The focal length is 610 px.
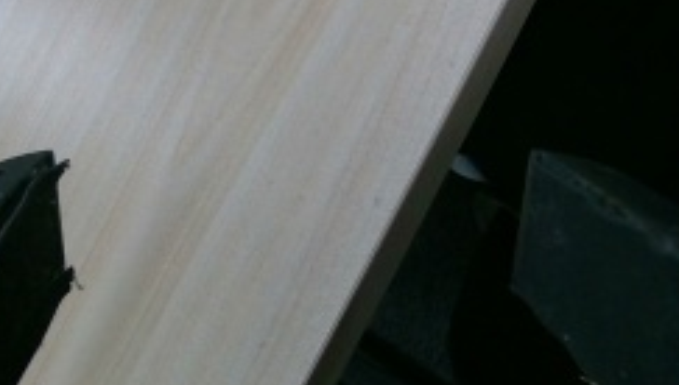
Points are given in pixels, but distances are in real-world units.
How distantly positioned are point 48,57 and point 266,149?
108 millimetres

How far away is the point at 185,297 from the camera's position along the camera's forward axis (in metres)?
0.164

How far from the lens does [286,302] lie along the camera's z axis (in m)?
0.152

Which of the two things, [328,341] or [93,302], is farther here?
[93,302]

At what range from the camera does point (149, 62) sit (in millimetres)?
189

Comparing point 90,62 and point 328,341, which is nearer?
point 328,341

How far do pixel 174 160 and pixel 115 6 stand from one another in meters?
0.069

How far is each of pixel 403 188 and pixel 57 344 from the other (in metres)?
0.115

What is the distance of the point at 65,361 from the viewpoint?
0.175m

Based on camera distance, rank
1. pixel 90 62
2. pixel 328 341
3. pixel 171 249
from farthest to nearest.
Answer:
1. pixel 90 62
2. pixel 171 249
3. pixel 328 341

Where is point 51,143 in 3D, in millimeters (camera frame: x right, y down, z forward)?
(-101, -17, 199)

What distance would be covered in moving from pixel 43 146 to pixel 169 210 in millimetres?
65

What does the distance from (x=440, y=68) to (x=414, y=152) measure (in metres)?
0.021

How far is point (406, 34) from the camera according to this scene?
15.5cm

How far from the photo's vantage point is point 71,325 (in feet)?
0.580

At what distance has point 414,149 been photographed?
0.485ft

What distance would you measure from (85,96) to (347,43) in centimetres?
9.8

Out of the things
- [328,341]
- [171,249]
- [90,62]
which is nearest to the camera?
[328,341]

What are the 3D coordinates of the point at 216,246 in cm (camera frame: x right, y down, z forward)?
(-3.4, 1.5, 16.4)

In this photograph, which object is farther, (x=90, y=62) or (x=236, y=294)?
(x=90, y=62)

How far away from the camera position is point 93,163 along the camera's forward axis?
189 millimetres

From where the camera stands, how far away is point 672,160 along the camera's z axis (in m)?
0.220

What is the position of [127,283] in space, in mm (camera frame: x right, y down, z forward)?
(-62, 27, 173)
